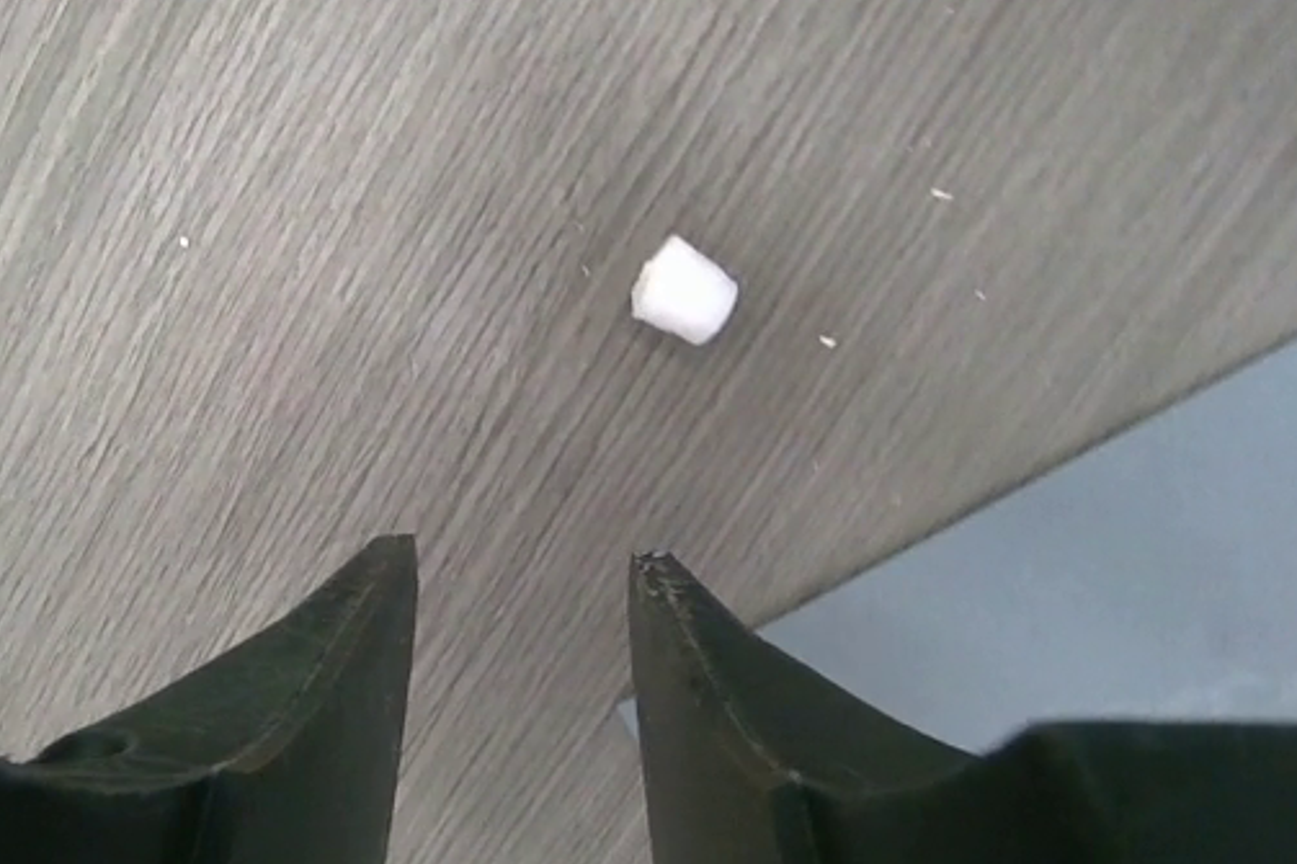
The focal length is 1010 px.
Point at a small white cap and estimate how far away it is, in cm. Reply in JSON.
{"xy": [684, 295], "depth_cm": 18.3}
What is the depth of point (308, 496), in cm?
20.0
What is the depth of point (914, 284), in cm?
19.6
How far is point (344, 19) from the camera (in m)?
0.181
